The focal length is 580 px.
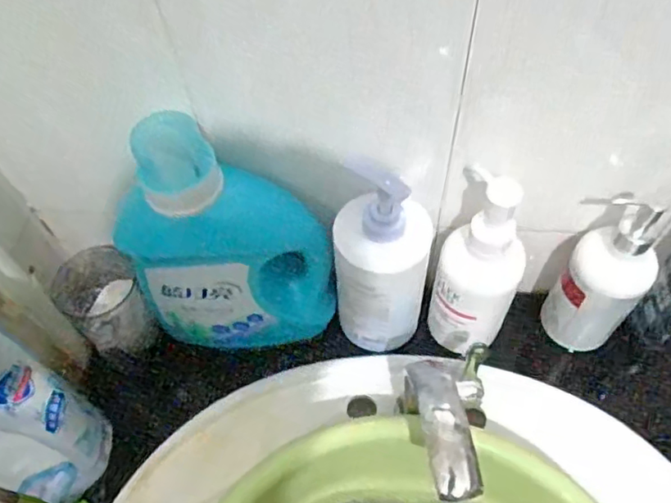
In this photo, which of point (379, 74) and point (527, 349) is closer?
point (379, 74)

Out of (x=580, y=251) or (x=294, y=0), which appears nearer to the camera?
(x=294, y=0)

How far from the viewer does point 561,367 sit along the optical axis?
0.653 m

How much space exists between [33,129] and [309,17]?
0.964 ft

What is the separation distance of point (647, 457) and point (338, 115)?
41.8cm

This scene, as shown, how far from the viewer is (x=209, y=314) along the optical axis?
54.5cm

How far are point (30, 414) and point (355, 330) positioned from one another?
0.293 m

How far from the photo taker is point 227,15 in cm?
41.1

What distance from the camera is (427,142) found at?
1.654 ft

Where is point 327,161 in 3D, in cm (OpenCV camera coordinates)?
(-0.7, -7.5, 48.7)

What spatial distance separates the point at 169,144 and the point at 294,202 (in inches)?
4.83

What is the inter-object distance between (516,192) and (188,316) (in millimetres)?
320

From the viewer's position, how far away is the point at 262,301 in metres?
0.545

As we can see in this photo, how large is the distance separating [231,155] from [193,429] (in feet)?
0.862

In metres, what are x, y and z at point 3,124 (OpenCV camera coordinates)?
(-0.299, -0.114, 0.524)

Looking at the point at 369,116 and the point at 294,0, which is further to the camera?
the point at 369,116

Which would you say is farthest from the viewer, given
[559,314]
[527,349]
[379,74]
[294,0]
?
[527,349]

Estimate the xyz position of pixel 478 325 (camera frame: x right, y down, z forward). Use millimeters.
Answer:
(134, 69, 542)

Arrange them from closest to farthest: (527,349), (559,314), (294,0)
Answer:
(294,0), (559,314), (527,349)

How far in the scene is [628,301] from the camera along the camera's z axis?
1.687 ft

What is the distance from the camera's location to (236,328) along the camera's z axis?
1.867 ft

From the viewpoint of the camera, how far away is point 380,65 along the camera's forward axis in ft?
1.574

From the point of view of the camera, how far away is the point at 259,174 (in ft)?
1.557
